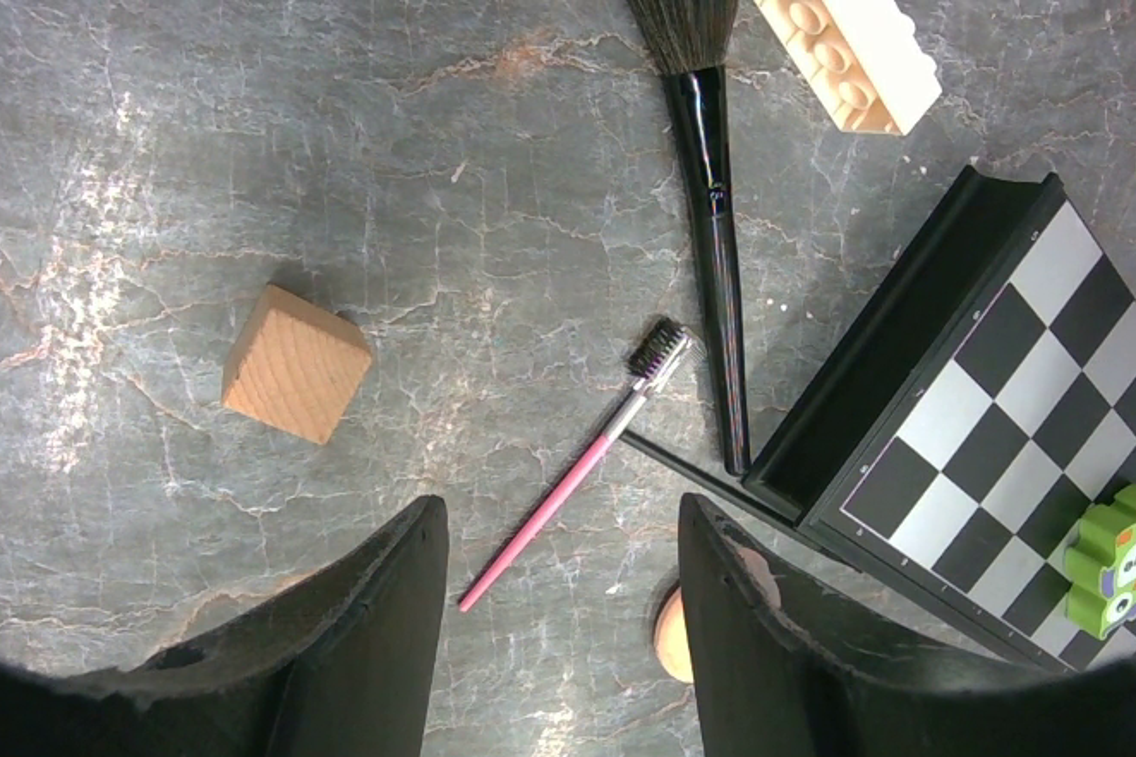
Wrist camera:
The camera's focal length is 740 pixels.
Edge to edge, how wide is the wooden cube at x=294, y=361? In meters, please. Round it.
About 0.03 m
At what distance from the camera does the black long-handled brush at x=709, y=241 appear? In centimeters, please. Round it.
About 25 cm
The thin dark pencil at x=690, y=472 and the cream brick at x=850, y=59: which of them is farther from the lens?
The thin dark pencil
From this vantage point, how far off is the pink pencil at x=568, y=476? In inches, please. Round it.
About 11 in
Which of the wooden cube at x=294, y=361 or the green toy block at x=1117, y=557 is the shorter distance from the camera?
The wooden cube
